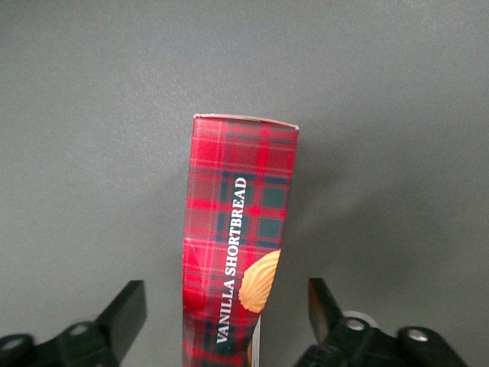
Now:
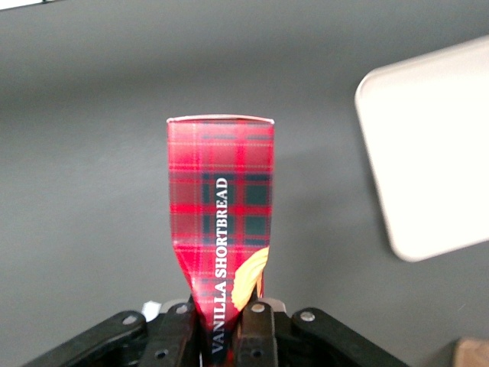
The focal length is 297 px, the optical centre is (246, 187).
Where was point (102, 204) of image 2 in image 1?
[99, 95]
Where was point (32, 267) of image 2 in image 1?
[15, 240]
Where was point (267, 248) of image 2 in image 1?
moved
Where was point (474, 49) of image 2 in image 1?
out of view
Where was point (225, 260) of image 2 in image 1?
moved
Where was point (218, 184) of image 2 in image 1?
moved
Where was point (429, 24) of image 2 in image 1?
out of view
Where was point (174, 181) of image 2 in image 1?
moved
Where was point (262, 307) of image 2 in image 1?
on the gripper
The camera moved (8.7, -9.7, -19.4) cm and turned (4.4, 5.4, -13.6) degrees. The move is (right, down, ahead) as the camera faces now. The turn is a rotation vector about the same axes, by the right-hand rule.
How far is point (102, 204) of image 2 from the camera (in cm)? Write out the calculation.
In image 1: (99, 95)
Lens distortion: small
With the camera's turn undone = (99, 95) rotated by (-4.4, -5.4, 13.6) degrees = (91, 80)
Disparity in y = 80 − 204 = -124 px
Pixels from centre = 80 − 187 = -107 px
Depth = (focal length × move down − pixels from centre × move ahead) ÷ disparity = (297 × (-9.7) − (-107) × (-19.4)) ÷ (-124) = (-2880.9 − 2075.8) ÷ (-124) = -4956.7 ÷ (-124) = 40.0 cm
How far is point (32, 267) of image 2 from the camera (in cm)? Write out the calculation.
In image 1: (15, 240)
Lens distortion: small
With the camera's turn undone = (15, 240) rotated by (-4.4, -5.4, 13.6) degrees = (-46, 204)
Disparity in x = -46 − 32 = -78 px
Pixels from centre = -46 − 246 = -292 px
Depth = (focal length × move right − pixels from centre × move ahead) ÷ disparity = (297 × 8.7 − (-292) × (-19.4)) ÷ (-78) = (2583.9 − 5664.8) ÷ (-78) = -3080.9 ÷ (-78) = 39.5 cm
